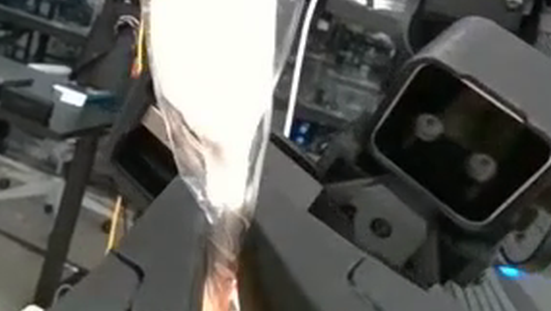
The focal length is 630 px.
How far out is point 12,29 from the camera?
139.14 inches

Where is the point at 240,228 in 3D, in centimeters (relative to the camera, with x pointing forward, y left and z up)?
(9.1, 0.5, -1.0)

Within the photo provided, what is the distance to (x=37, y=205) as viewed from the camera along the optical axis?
319.1 cm

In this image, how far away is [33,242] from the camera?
2.838m

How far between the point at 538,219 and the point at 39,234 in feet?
9.770

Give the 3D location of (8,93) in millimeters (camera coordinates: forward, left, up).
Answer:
(1921, 868, 197)

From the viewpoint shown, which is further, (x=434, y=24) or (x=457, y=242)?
(x=434, y=24)

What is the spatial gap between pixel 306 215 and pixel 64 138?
6.473ft

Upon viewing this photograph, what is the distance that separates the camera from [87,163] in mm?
2220

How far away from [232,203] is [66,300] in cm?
3.1

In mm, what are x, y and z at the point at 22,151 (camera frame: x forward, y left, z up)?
(3557, 1509, 14)

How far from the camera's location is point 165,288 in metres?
0.066

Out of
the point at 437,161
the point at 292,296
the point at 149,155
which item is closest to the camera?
the point at 292,296

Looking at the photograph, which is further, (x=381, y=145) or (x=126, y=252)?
(x=381, y=145)

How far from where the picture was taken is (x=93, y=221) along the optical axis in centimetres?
315.5

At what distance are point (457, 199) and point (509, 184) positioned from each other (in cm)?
1.6

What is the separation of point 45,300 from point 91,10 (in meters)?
1.886

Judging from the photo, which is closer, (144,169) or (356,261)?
(356,261)

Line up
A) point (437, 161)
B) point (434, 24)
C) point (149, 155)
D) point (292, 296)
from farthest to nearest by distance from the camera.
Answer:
point (434, 24), point (149, 155), point (437, 161), point (292, 296)

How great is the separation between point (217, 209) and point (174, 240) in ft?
0.040

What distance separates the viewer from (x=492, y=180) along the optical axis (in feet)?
0.650

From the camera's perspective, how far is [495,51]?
0.198m

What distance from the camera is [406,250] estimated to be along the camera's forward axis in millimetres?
211
